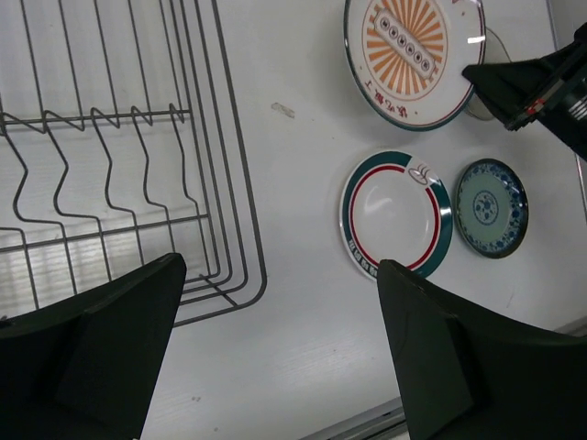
Prompt: Does the dish rack at <125, 169> appear on the left or right relative to the tool tip?
Response: Left.

Prompt: What's the along-axis gap between the gripper tips and the dish rack at <125, 169>?
Response: 188 millimetres.

